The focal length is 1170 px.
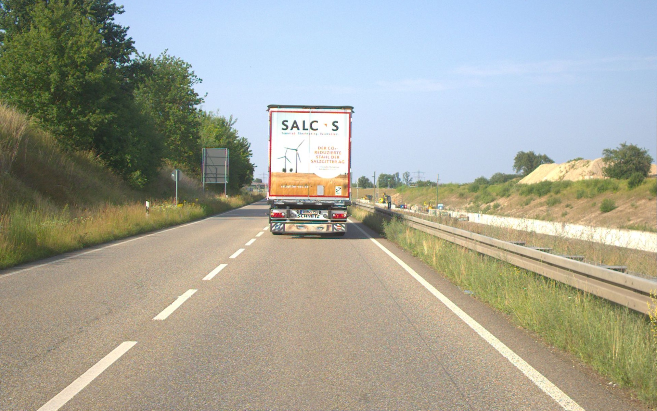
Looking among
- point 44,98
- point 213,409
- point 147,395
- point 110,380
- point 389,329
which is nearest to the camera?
point 213,409

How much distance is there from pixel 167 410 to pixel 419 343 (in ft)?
14.0

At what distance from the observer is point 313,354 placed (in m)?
11.0

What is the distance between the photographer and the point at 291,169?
34.9 metres

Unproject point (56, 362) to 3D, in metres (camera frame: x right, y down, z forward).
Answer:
(-2.39, 1.42, 10.40)

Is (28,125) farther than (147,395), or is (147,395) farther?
(28,125)

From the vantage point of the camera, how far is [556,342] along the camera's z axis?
37.7 ft

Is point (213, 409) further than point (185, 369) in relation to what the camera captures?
No

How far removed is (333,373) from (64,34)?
178 feet

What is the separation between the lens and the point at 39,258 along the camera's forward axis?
78.3 feet

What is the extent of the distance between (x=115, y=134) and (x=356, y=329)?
5853cm

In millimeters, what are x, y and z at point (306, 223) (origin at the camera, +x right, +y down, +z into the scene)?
(-710, 785, 41405)

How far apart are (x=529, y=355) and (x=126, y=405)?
4342 millimetres

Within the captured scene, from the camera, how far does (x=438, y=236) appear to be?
96.8 ft

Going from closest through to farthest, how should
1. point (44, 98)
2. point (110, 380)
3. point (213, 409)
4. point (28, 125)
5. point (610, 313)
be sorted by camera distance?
point (213, 409) → point (110, 380) → point (610, 313) → point (28, 125) → point (44, 98)

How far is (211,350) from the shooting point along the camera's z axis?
37.1ft

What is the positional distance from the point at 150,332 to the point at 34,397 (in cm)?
386

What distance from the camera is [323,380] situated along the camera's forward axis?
9.63 m

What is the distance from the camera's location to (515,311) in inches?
563

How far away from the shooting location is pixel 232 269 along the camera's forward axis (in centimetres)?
2250

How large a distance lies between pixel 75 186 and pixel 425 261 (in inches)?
1064

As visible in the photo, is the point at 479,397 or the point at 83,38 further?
the point at 83,38

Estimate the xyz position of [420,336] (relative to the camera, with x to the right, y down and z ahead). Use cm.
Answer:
(101, 145, 1263)
